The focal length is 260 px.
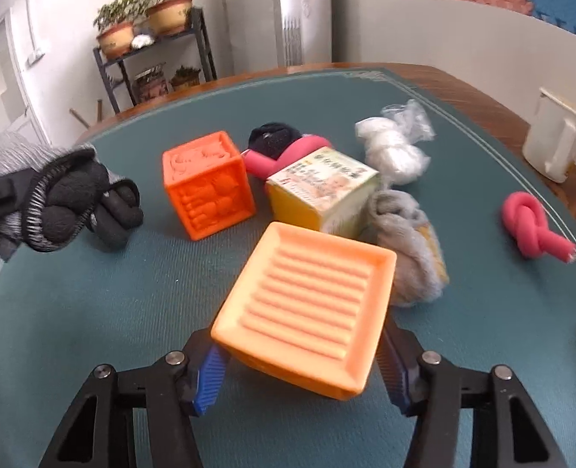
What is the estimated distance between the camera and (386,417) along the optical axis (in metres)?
0.089

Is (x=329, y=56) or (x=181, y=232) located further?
(x=329, y=56)

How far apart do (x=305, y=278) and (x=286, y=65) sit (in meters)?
1.177

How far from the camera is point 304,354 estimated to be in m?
0.072

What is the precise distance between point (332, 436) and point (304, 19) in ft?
4.218

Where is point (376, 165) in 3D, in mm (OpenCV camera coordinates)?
(64, -51, 181)

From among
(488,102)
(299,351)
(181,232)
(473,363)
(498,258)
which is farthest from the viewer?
(488,102)

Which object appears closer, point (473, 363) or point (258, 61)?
point (473, 363)

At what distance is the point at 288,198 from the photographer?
5.13 inches

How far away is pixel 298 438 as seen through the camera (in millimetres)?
88

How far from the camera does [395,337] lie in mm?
83

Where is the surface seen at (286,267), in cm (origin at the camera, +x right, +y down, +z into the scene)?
(-0.1, 1.2, 9.1)

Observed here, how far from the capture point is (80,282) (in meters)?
0.156

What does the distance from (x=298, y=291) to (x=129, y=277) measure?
0.441ft

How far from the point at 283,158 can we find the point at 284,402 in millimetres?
135

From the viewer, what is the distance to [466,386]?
5.7cm

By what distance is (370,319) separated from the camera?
7.5 centimetres

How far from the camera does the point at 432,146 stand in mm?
228

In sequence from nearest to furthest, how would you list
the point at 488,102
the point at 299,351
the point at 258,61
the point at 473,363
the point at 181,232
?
the point at 299,351 < the point at 473,363 < the point at 181,232 < the point at 488,102 < the point at 258,61

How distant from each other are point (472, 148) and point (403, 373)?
0.872 ft

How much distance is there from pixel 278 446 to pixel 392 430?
50mm

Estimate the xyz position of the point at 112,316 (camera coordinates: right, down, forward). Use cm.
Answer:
(-11.4, 5.2, 13.6)

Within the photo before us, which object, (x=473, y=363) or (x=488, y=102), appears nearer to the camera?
(x=473, y=363)
